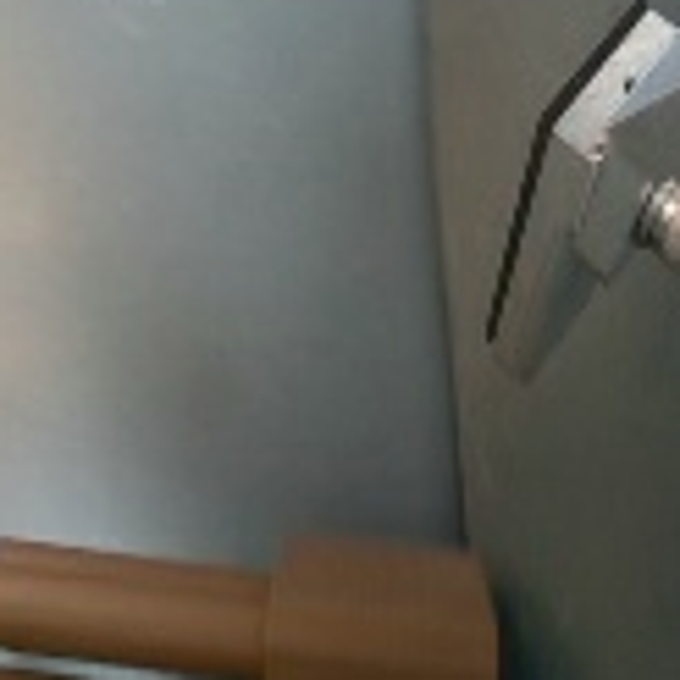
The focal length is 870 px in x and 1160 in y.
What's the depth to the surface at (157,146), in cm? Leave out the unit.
24
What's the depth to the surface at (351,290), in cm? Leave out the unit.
23
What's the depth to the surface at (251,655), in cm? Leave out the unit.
16
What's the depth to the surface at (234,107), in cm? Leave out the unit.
25
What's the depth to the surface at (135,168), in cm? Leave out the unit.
24
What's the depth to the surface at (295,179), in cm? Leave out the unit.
24
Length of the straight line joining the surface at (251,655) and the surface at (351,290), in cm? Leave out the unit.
9
